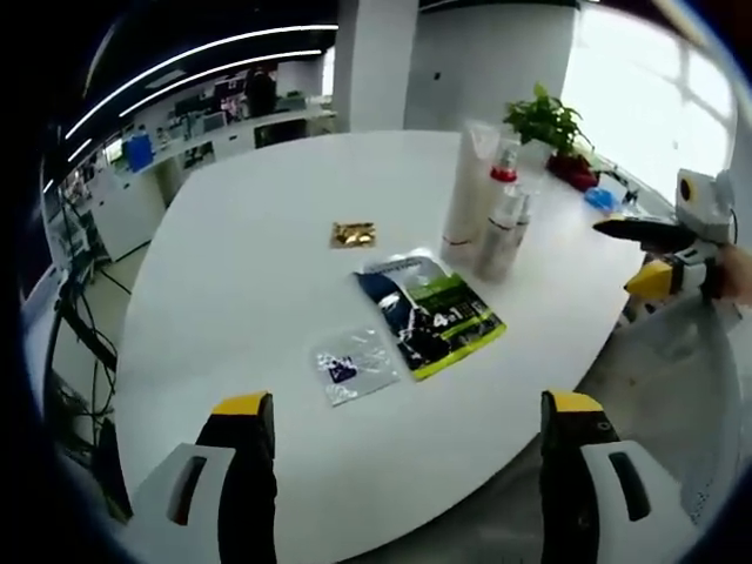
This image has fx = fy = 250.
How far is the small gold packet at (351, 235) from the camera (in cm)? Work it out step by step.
Actual size ≈ 6.5 cm
Edge pixels: (331, 235), (375, 235)
Size in pixels = 375 - 331 = 44 px
Depth = focal length · actual size / size in pixels = 250 · 6.5 / 44 = 36.9 cm
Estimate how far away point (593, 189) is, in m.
0.628
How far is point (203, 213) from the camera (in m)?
0.399
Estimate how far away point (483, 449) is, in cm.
16.5
